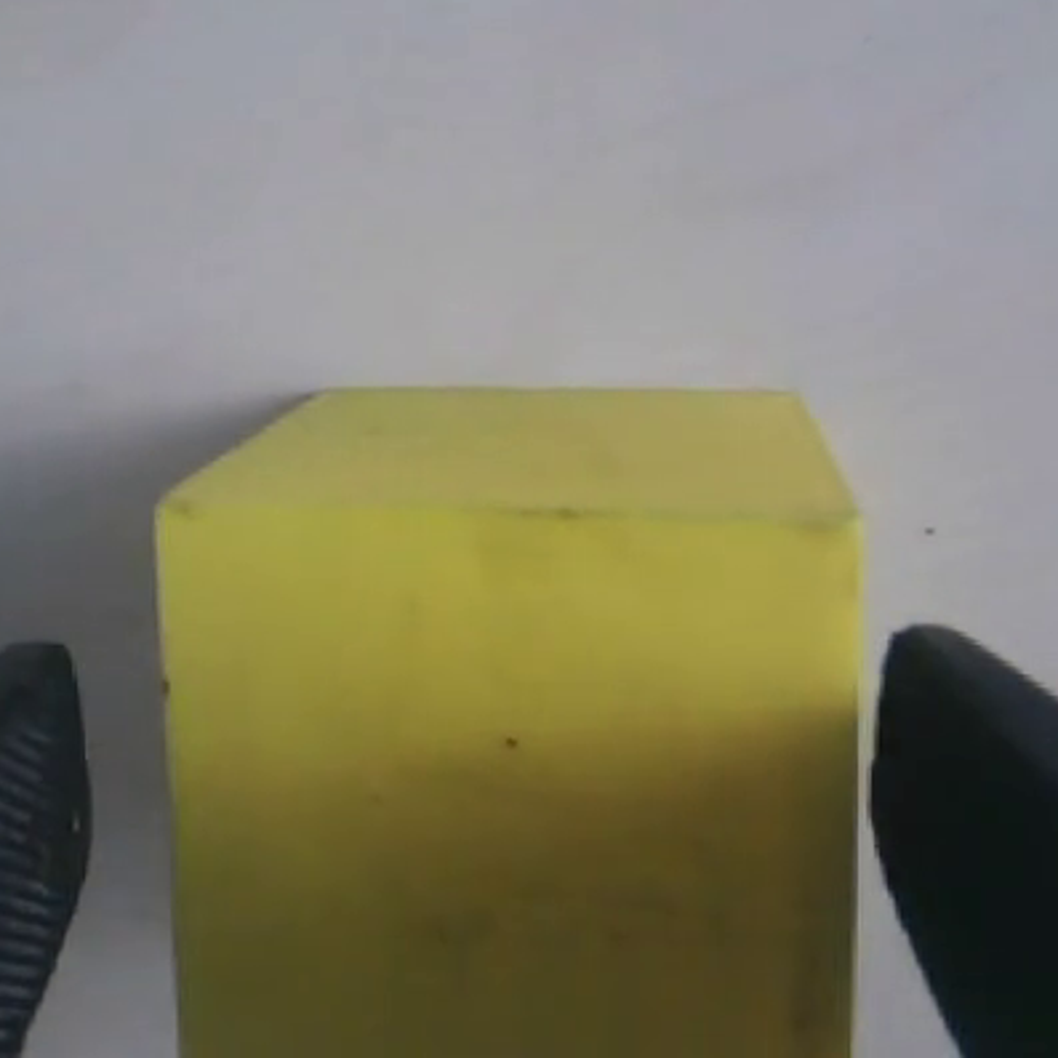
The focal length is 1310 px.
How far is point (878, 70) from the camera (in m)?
0.159
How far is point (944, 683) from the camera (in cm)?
10.5
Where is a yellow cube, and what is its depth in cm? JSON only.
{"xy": [513, 651], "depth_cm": 11.1}
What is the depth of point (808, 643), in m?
0.106
